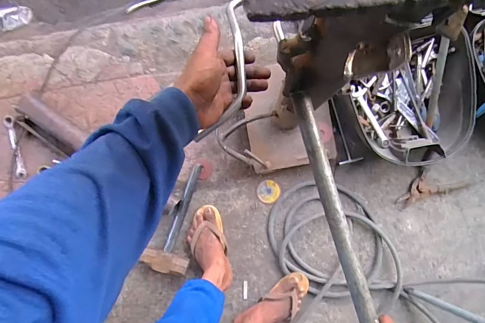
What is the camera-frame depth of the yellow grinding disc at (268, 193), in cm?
100.9
